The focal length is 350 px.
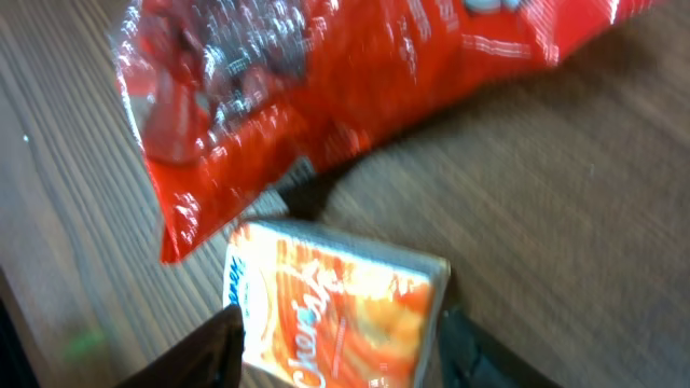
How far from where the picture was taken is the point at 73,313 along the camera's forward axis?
0.733 ft

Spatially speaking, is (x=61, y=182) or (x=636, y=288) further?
(x=61, y=182)

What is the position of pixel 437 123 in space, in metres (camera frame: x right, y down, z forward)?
(0.033, -0.024, 0.120)

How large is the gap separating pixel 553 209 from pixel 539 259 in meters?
0.016

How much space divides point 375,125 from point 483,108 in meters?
0.036

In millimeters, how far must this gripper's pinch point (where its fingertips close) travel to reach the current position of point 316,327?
17

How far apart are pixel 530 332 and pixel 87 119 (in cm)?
25.3

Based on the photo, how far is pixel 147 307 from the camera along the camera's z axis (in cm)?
19.1

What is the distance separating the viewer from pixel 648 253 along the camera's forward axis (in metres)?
0.096

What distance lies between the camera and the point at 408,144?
12.5cm

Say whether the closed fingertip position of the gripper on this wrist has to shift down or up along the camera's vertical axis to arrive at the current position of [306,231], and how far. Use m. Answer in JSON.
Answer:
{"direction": "up", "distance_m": 0.022}

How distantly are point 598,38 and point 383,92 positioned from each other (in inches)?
2.52

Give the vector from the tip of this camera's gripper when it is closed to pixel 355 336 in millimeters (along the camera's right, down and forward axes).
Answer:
(4, 8, 9)

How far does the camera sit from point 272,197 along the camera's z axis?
15.1cm

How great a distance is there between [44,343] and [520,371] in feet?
1.005

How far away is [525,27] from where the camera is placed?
88 mm

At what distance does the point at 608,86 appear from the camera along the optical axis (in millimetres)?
99

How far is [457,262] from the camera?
119 millimetres

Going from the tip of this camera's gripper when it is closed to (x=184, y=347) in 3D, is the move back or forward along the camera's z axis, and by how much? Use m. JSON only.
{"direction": "back", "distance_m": 0.027}

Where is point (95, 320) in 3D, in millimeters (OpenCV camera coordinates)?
(-151, 78, 213)

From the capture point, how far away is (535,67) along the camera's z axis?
0.090 metres

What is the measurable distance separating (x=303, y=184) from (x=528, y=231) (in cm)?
8.4

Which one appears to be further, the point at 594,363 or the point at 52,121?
the point at 52,121

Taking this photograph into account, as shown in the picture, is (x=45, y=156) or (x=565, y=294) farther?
(x=45, y=156)

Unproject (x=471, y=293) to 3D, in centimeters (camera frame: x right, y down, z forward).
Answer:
(4.4, 3.4, 11.7)
